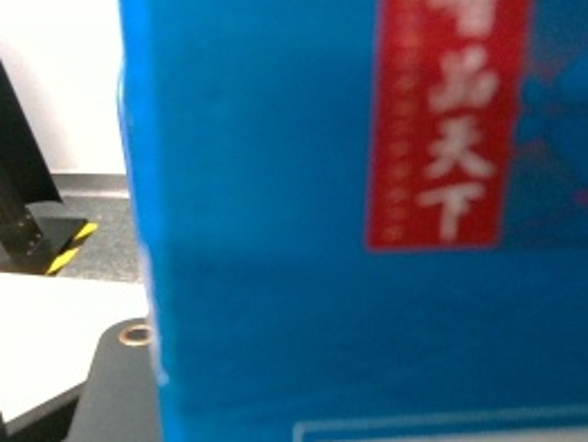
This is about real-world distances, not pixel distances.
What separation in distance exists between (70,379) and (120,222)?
4.289 feet

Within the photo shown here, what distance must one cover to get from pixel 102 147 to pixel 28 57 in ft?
1.157

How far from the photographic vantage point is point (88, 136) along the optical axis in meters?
1.617

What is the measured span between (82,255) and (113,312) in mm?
1163

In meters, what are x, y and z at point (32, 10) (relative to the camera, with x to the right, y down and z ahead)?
(-0.762, -0.614, 1.376)

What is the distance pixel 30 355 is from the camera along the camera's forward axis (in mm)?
409

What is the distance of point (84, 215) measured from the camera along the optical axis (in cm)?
167.1

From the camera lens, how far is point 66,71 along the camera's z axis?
4.855ft

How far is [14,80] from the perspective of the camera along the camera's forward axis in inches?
59.76

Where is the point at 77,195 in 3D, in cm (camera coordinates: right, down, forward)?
(-80.5, -9.6, 176.9)

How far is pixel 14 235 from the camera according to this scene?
4.762ft

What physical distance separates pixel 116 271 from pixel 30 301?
993mm

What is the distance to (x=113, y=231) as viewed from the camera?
1584mm

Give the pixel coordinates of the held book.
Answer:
(420, 233)

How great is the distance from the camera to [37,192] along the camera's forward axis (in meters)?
1.473
